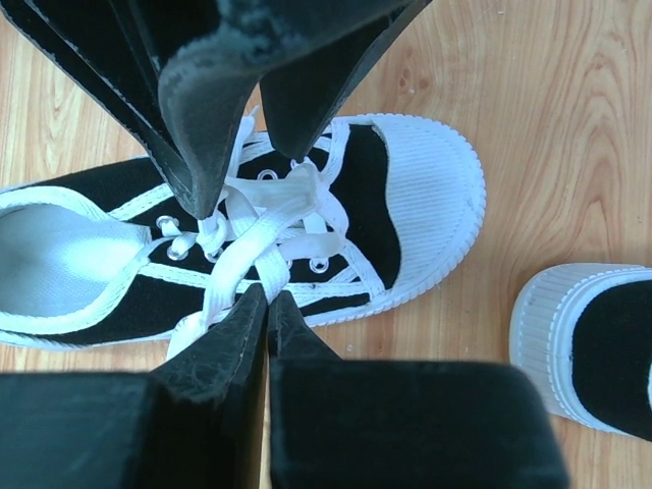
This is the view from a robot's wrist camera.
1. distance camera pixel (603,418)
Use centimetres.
Somewhere near 18.7 cm.
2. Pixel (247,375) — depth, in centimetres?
About 7.8 cm.
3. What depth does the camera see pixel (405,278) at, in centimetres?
I'd estimate 19.8 cm.
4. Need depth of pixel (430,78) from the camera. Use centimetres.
Roughly 23.8 cm.
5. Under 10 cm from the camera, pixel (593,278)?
no
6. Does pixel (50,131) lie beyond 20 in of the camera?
no
